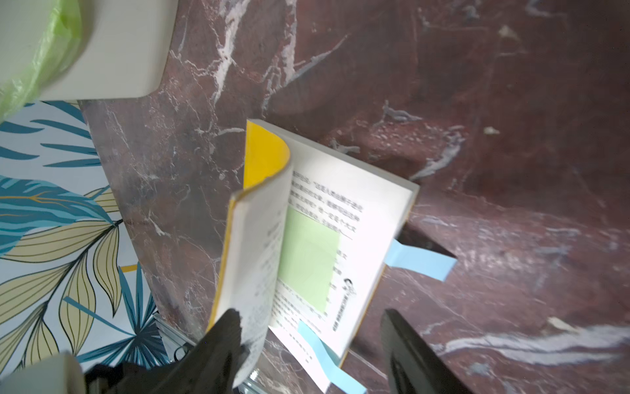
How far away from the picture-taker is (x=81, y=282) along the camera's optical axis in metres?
0.545

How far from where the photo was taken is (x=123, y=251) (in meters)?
0.614

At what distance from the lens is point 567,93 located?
9.4 cm

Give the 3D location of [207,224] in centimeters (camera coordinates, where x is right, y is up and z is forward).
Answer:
(-14.3, -4.1, 31.1)

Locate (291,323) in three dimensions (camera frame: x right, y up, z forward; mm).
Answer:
(-18, -124, 226)

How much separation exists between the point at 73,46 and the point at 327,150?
223mm

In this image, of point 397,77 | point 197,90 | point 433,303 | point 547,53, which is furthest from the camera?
point 197,90

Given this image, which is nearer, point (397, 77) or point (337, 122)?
point (397, 77)

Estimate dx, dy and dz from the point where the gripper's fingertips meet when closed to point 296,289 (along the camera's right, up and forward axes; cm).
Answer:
(-1.2, -3.2, 11.1)

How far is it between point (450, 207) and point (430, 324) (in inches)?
3.33

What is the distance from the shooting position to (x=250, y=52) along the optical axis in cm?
18.6

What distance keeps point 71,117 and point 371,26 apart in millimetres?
769

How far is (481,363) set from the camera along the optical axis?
14.5 centimetres

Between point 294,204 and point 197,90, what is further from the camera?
point 197,90

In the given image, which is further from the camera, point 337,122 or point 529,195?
point 337,122

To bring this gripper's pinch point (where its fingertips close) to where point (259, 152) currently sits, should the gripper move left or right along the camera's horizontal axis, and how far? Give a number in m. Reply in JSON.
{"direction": "left", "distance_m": 0.045}

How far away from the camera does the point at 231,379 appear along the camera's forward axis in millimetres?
86

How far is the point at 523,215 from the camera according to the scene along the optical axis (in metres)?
0.113

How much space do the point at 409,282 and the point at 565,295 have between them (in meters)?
0.075

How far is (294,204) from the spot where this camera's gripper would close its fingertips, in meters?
0.094

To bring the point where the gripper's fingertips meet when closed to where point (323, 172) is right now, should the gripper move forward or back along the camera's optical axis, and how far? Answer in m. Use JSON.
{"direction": "forward", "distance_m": 0.063}

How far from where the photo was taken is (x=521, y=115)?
0.104 meters

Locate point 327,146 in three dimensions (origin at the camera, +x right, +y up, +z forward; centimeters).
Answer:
(1.4, 3.3, 16.7)

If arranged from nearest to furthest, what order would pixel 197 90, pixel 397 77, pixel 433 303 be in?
1. pixel 397 77
2. pixel 433 303
3. pixel 197 90

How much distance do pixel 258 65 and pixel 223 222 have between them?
0.180m

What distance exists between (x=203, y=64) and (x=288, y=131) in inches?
4.91

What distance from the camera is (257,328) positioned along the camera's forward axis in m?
0.193
